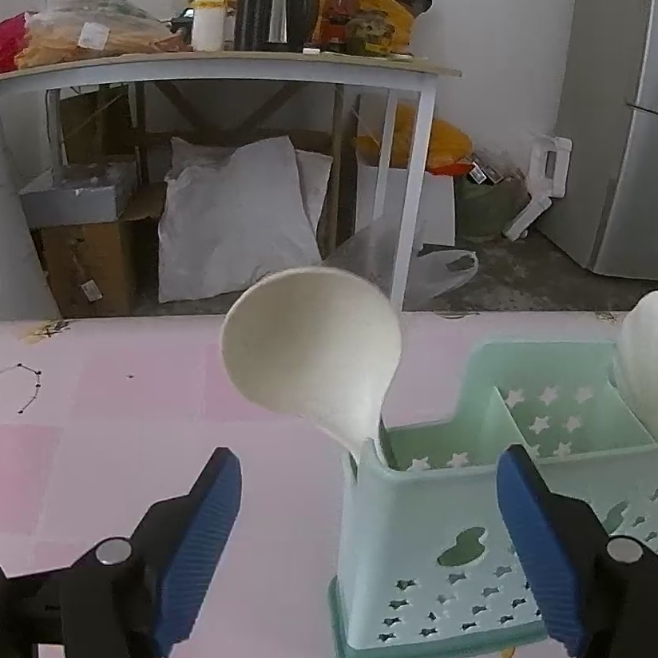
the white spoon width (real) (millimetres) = 53
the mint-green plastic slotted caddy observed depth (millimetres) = 149
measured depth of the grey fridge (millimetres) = 1442
